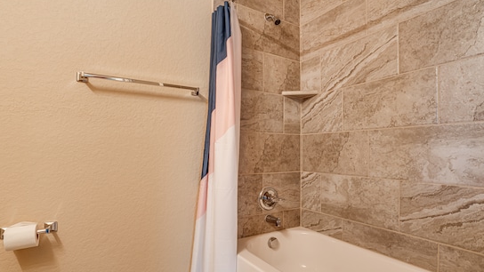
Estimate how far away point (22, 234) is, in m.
1.02
